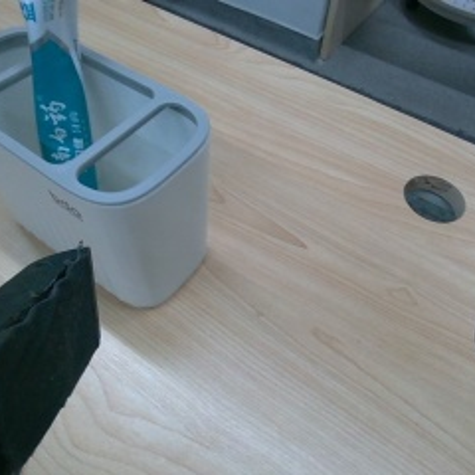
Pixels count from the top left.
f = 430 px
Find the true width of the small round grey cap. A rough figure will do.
Approximately 49 mm.
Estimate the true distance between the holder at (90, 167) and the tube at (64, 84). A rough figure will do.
Approximately 49 mm.
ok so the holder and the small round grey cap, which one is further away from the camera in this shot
The small round grey cap.
